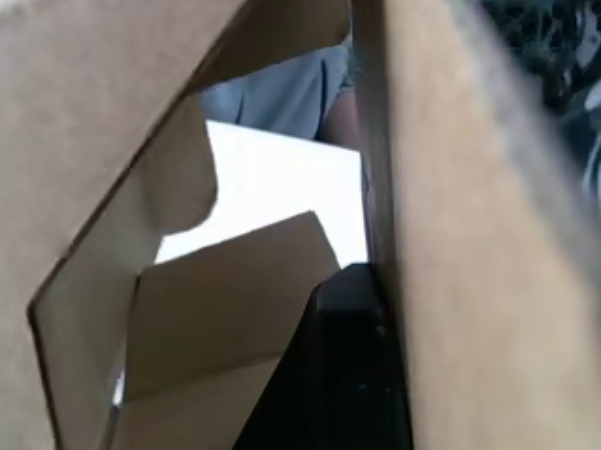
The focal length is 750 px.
<question>does point [517, 4] sit closer to the lens than point [530, 324] does</question>
<answer>No.</answer>
<question>What distance is point [392, 394] from the camera at? (in inches) Spell it out.</question>
<answer>Three inches.</answer>
<question>If I'm looking through this camera, how far away is point [468, 257]? (in inches) Spell it out.</question>
<answer>Two inches.</answer>
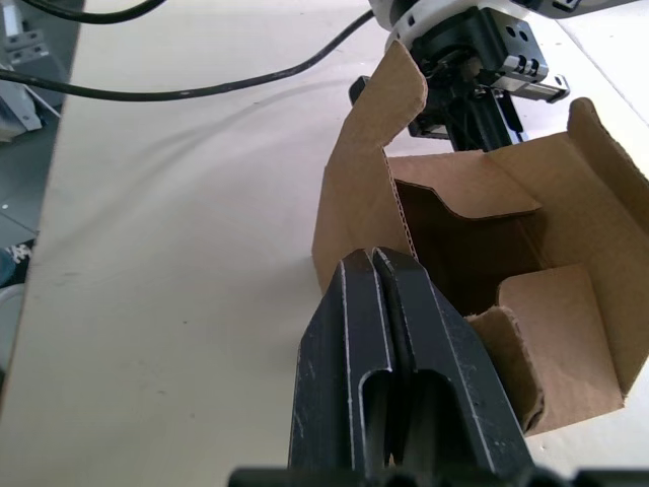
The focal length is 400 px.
<question>does point [548, 376] sit closer to the lens than point [226, 159] does</question>
<answer>Yes.</answer>
<question>What distance is point [512, 137] from the camera at? (in inches) Spell it out.</question>
<answer>Seven inches.</answer>
<question>If I'm looking through this camera, how far away is point [407, 70]? (in inches) Spell it out.</question>
<answer>Four inches.</answer>
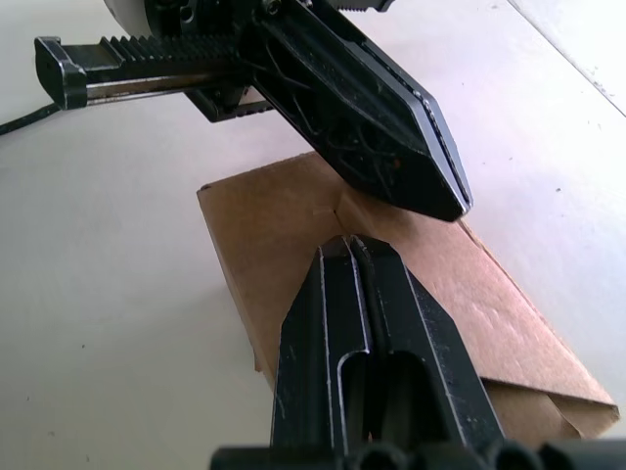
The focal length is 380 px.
<question>does point [411, 333] sit closer to the lens than point [123, 300] does</question>
<answer>Yes.</answer>
<question>What distance is point [360, 69] from the camera at? (in inches) Spell it out.</question>
<answer>Four inches.</answer>
<question>If I'm looking through this camera, how far away is point [509, 321]? (in inches) Spell it out.</question>
<answer>Four inches.</answer>
